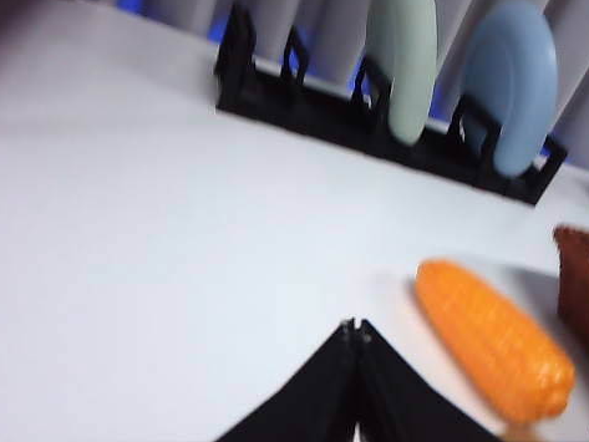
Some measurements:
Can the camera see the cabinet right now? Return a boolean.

False

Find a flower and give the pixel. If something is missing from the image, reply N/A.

N/A

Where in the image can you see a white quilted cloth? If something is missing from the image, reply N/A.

N/A

